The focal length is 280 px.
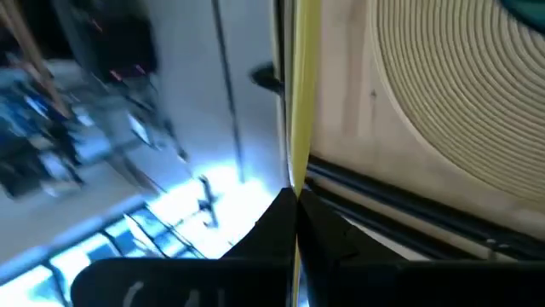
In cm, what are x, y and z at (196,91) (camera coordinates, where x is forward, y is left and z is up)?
(255.3, 72.3, 59.5)

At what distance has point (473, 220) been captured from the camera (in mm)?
303

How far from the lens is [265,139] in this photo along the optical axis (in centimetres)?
213.4

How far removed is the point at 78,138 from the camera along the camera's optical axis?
3.15 metres

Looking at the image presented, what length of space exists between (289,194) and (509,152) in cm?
26.9

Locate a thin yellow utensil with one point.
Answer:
[302, 102]

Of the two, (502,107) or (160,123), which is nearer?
(502,107)

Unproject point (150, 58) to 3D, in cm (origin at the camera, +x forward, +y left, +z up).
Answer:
(273.8, 123.9, 97.3)

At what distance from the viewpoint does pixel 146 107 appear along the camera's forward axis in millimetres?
3222

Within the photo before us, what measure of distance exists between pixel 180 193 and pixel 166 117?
106.4 centimetres

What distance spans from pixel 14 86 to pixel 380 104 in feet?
11.44

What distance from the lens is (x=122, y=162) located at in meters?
4.50

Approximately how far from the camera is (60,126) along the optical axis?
286.9 cm

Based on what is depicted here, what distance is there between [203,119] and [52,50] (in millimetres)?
1474

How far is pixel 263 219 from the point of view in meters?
0.08

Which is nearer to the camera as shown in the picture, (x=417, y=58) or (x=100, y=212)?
(x=417, y=58)

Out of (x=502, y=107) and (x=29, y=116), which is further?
(x=29, y=116)

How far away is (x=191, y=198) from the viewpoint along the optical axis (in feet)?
11.37
